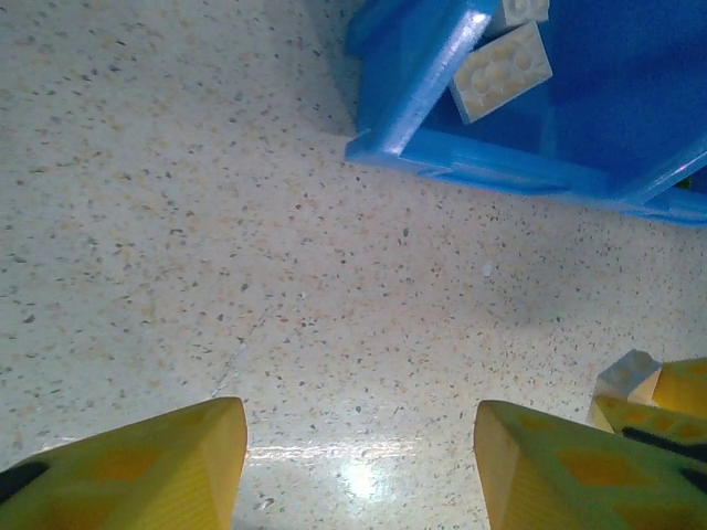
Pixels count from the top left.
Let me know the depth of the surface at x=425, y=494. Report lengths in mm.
271 mm from the camera.

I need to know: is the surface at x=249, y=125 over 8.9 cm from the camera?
yes

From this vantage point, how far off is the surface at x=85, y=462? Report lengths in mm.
Estimated at 64 mm.

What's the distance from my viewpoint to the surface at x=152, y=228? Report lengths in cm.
The surface at x=152, y=228 sits about 19.8 cm away.

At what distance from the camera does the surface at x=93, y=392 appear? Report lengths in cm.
The depth is 19.5 cm.

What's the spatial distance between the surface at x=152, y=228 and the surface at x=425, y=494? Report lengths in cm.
Looks like 22.6 cm.

